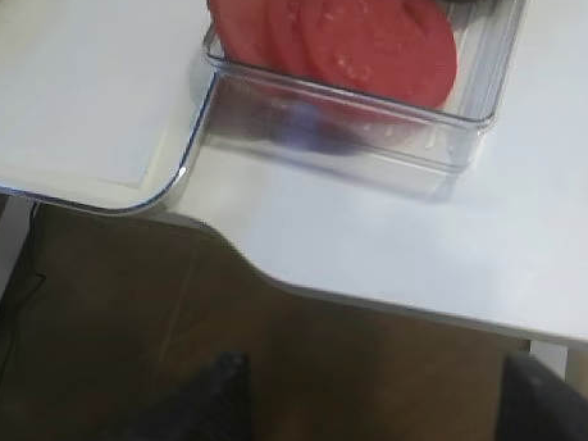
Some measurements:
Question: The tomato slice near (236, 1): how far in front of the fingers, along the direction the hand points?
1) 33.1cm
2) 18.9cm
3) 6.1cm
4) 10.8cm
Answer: 2)

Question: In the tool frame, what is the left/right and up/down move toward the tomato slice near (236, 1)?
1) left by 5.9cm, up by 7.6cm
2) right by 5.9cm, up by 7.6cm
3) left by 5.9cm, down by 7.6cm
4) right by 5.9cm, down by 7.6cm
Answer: 1)

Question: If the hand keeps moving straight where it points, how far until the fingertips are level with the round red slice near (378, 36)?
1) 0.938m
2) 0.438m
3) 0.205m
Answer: 3)

